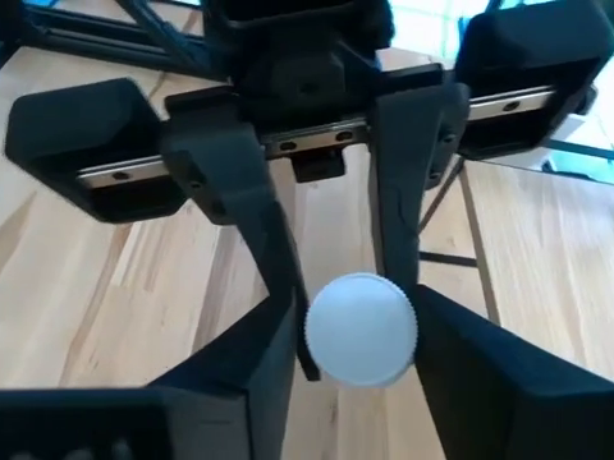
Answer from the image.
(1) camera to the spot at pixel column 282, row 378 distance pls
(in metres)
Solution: 0.081 m
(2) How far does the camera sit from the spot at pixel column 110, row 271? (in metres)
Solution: 0.397 m
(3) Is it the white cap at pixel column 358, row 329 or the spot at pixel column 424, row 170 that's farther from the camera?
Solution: the spot at pixel column 424, row 170
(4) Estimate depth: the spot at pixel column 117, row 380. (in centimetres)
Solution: 34.2 cm
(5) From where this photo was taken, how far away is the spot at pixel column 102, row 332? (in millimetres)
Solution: 362 mm
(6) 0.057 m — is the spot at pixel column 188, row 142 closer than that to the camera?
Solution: nope
